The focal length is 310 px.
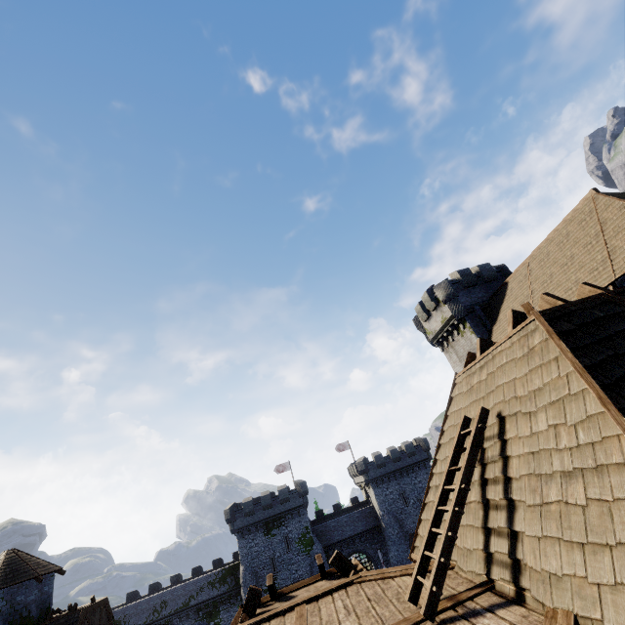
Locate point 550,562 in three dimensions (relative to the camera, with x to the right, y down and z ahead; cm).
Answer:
(263, 277, 346)

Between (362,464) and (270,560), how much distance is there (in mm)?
17208

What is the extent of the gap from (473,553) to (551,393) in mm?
2955

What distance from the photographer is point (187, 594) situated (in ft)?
135

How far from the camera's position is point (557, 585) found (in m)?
3.32

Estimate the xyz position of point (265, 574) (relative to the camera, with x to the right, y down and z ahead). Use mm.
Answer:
(-6129, 33930, 40438)

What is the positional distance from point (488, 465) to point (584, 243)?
18869 millimetres

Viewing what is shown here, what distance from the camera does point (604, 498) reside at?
9.94 ft

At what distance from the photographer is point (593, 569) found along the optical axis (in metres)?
2.96

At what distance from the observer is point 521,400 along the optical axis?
4.71 m

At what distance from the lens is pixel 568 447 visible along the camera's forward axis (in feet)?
11.9

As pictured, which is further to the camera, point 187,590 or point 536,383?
point 187,590

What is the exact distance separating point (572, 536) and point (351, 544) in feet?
171

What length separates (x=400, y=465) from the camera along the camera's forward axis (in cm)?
4700

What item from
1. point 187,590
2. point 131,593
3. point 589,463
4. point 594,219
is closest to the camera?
point 589,463

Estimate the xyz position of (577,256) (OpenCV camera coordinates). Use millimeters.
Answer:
(15285, -3237, 18016)

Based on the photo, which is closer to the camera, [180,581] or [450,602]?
[450,602]

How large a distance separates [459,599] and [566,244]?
21862 mm

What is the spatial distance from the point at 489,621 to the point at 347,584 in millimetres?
3817

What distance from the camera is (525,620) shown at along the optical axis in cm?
336

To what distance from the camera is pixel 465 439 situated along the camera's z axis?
223 inches

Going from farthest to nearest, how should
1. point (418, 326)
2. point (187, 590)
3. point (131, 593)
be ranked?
1. point (131, 593)
2. point (187, 590)
3. point (418, 326)

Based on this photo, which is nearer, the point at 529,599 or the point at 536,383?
the point at 529,599
